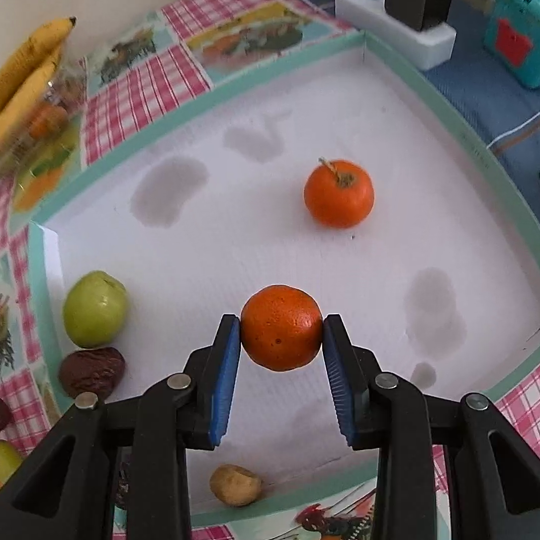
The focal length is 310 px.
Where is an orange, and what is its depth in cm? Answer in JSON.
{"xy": [280, 320], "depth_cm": 11.5}
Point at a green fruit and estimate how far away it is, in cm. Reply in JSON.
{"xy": [96, 306], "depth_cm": 14.6}
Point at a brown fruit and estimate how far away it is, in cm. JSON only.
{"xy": [96, 369], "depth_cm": 14.3}
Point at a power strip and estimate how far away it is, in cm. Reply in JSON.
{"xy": [359, 4], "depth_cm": 20.3}
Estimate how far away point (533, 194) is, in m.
0.155
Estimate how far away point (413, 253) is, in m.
0.157
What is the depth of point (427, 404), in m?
0.071
